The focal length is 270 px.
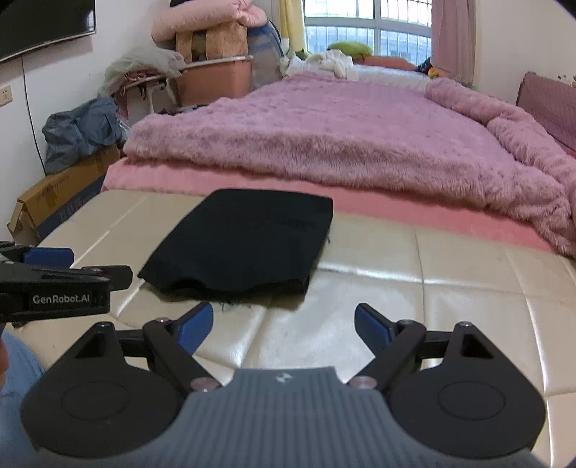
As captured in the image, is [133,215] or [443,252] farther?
[133,215]

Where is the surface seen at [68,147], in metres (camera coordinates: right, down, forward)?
(-1.061, -0.472, 0.941)

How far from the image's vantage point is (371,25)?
2046 mm

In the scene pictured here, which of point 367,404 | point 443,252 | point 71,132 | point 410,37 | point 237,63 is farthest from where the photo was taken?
point 410,37

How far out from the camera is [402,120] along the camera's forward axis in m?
0.830

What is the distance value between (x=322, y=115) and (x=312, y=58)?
169.0cm

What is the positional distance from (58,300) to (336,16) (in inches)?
126.79

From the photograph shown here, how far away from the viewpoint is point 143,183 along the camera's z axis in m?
0.640

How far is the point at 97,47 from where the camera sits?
1.027 metres

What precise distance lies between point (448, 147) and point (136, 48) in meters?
1.779

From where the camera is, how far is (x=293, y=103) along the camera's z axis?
3.405 feet

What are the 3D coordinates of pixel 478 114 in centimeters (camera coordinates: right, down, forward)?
(104.3, -69.4, 104.6)

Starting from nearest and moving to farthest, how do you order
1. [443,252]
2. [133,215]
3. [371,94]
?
[443,252] < [133,215] < [371,94]

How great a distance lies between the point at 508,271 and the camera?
0.349 meters

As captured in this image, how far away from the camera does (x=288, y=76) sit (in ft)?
6.203

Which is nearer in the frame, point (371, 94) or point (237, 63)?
point (371, 94)

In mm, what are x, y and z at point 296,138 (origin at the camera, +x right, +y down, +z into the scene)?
(25, -222, 542)

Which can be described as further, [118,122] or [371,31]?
[371,31]

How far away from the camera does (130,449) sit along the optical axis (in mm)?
33

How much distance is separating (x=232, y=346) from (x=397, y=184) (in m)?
0.423

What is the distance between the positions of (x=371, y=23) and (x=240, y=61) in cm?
161.3

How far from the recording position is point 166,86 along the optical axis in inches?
65.09

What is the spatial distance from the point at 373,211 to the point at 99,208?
0.652m
